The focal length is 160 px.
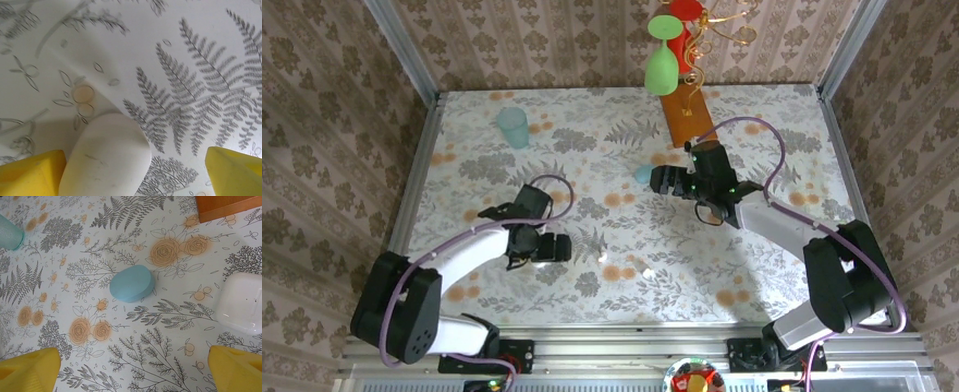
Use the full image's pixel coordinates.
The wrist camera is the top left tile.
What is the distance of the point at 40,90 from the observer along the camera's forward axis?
91 millimetres

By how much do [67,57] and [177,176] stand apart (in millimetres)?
112

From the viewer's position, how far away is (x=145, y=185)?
117 millimetres

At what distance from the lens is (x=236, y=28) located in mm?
98

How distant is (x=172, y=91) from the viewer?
10.2 centimetres

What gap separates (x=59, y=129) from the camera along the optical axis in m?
0.098

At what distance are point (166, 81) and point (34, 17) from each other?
0.081m

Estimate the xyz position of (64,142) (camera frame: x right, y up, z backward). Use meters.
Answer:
(-0.043, -0.028, -0.100)

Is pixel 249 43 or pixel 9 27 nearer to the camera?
pixel 9 27

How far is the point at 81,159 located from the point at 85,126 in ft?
0.090

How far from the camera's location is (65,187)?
7.7cm

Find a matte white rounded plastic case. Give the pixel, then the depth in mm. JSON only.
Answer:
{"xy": [106, 159], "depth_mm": 73}

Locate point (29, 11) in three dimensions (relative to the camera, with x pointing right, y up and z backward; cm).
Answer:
(-5.3, 4.4, -8.0)

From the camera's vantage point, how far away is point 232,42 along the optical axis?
0.327 ft

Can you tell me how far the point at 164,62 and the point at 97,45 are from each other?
4.0 centimetres

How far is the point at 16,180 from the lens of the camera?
2.37 inches
